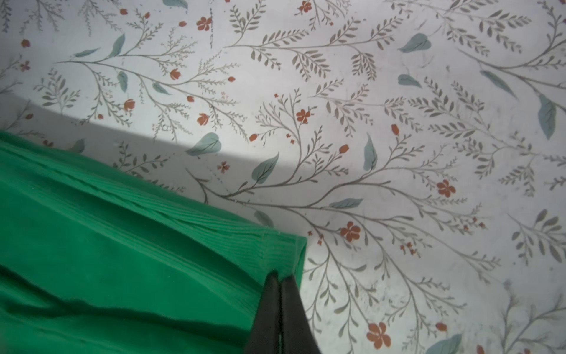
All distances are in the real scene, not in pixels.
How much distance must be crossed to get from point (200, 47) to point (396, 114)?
20.4 cm

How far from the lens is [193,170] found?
183 mm

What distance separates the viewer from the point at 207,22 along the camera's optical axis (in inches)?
8.21

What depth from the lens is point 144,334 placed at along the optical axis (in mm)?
148

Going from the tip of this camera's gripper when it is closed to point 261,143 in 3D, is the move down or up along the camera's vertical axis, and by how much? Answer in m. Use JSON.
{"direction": "up", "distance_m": 0.076}

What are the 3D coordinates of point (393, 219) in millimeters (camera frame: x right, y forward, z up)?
(96, 169, -38)

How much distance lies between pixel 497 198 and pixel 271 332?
0.714 ft

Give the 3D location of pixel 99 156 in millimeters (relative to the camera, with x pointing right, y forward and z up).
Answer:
(-175, 189, 14)

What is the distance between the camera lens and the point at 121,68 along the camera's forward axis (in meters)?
0.204

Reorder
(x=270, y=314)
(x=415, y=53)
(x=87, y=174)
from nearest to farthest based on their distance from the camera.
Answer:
(x=270, y=314)
(x=87, y=174)
(x=415, y=53)

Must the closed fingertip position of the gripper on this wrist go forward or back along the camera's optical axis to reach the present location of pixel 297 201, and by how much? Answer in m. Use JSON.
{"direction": "forward", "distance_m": 0.081}

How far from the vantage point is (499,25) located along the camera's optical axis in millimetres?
194

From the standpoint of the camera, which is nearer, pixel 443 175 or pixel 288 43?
pixel 443 175

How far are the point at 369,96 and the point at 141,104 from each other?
0.732 feet

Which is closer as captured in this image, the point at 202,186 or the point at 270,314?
the point at 270,314

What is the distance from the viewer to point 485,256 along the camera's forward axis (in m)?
0.162

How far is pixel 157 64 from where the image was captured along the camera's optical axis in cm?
20.3

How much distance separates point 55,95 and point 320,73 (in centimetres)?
27.1

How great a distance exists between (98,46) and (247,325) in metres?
0.294

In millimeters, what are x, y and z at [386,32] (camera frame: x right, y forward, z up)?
(105, 198, 132)

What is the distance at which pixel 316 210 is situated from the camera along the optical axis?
173 mm

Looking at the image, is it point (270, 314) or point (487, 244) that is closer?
point (270, 314)

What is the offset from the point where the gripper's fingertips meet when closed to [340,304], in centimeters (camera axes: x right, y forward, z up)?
(4.9, 6.6, -5.0)

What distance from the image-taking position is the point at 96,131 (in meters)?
0.193

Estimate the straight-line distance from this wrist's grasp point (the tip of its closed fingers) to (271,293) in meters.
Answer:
0.018

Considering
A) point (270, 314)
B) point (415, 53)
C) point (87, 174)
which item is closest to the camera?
point (270, 314)

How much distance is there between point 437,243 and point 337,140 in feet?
0.381
